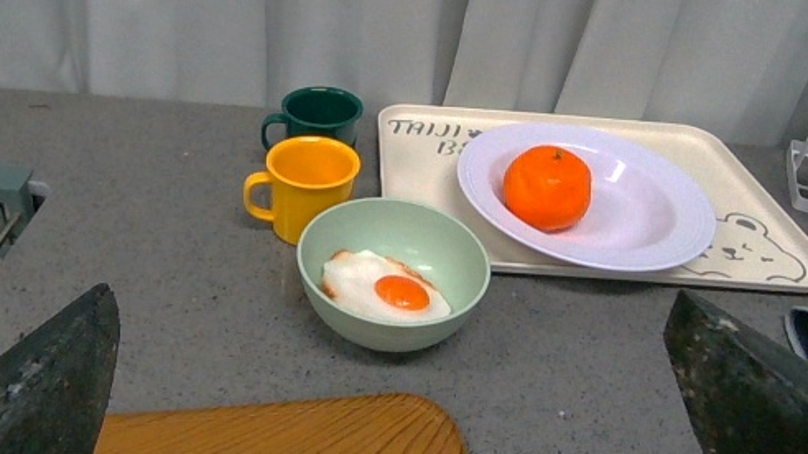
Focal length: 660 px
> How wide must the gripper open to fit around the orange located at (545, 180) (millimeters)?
71 mm
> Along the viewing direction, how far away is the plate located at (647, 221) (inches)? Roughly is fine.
24 in
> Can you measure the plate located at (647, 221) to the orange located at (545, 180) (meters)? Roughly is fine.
0.13 m
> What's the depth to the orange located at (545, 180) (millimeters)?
554 mm
